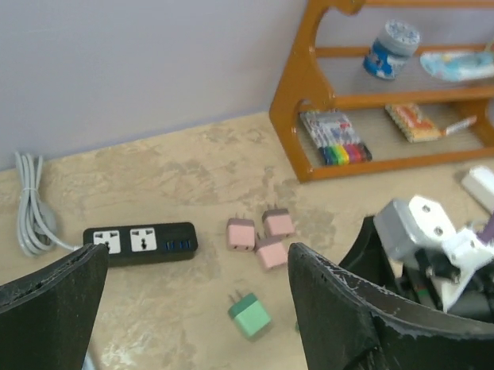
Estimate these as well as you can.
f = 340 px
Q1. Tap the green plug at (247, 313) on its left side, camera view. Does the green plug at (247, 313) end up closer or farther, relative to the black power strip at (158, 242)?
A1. farther

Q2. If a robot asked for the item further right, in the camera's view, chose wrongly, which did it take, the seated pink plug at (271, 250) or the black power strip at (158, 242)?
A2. the black power strip

